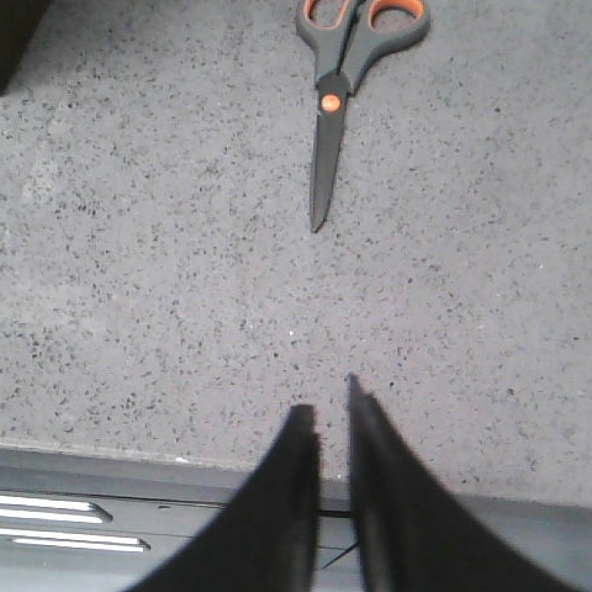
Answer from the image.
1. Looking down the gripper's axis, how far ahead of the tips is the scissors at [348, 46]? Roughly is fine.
Around 29 centimetres
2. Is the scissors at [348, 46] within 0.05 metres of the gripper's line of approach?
Nope
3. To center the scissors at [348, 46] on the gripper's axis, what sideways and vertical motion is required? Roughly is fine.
Right 1 centimetre / up 7 centimetres
